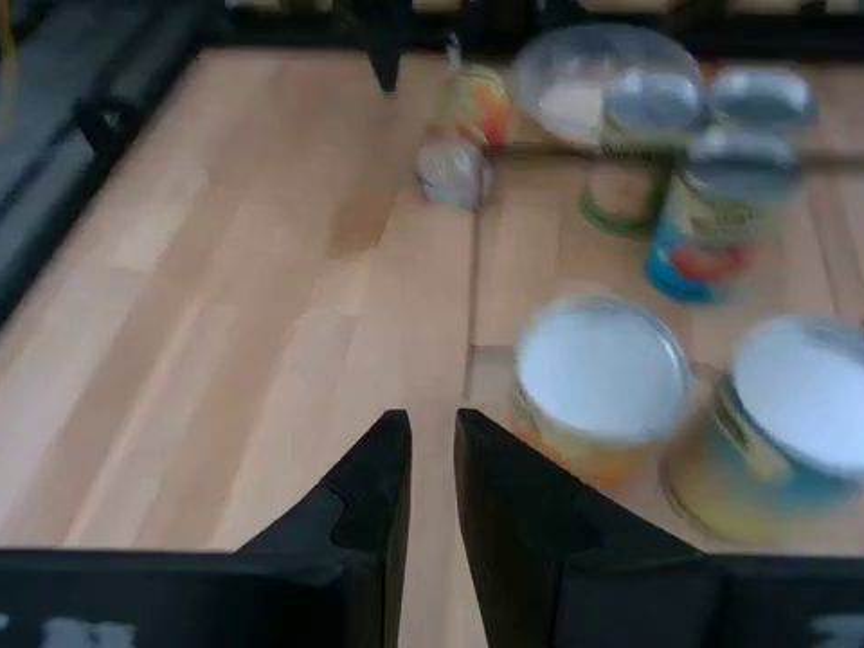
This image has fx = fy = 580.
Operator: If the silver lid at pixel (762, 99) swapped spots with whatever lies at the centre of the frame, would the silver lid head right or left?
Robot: Left.
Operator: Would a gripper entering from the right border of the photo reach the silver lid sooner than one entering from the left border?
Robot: Yes.
